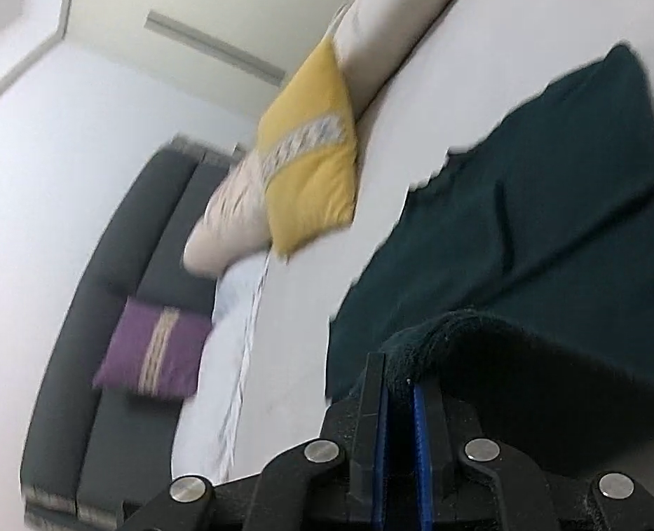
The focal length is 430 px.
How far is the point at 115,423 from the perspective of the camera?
1.630 meters

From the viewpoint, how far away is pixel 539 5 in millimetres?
444

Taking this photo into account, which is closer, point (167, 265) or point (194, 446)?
point (194, 446)

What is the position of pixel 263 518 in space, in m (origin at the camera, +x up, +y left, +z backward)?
(-0.042, 0.012, -0.064)

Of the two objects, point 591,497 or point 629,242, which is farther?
point 629,242

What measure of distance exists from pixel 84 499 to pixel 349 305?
1.597 meters

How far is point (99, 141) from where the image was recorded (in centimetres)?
245.2

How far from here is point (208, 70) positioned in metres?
2.807

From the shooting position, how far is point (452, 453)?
0.079 meters

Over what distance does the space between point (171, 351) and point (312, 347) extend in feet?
3.519

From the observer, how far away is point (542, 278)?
1.007 ft

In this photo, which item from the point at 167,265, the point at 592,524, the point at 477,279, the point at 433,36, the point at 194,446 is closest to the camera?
the point at 592,524

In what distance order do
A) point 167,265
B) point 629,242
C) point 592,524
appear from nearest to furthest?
point 592,524 < point 629,242 < point 167,265

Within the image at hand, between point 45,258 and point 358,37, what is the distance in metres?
2.020

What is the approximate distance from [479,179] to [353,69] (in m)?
0.631

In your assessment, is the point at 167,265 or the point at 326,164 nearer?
the point at 326,164

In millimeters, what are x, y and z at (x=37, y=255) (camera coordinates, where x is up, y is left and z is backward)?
(54, 1606, -2004)

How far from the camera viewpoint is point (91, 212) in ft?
7.373

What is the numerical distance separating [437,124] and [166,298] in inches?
65.71

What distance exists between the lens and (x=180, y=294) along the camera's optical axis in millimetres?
1994

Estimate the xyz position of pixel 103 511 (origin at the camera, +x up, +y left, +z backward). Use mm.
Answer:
(-990, 983, -1429)

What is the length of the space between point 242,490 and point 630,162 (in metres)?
0.303

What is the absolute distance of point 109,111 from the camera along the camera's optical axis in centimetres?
257.3
